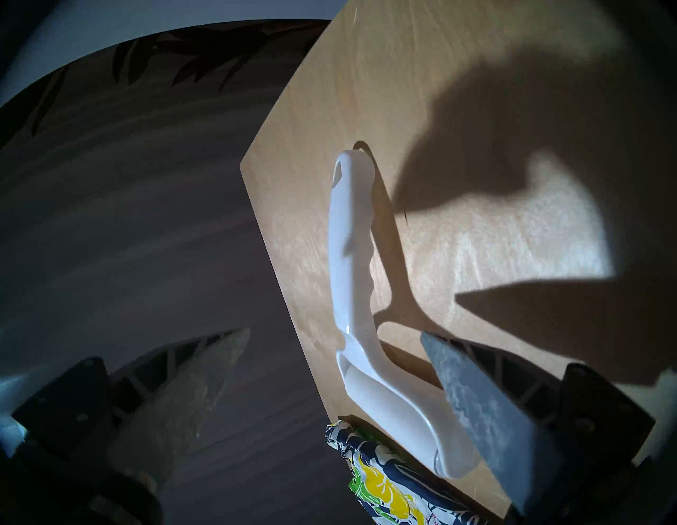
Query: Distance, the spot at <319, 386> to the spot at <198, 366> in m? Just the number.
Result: 0.54
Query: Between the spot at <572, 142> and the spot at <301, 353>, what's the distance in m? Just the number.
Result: 1.33
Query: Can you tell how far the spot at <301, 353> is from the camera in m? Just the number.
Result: 1.27
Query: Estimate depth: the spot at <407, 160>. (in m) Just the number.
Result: 0.12
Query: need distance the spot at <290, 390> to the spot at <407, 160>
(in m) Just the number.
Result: 1.37
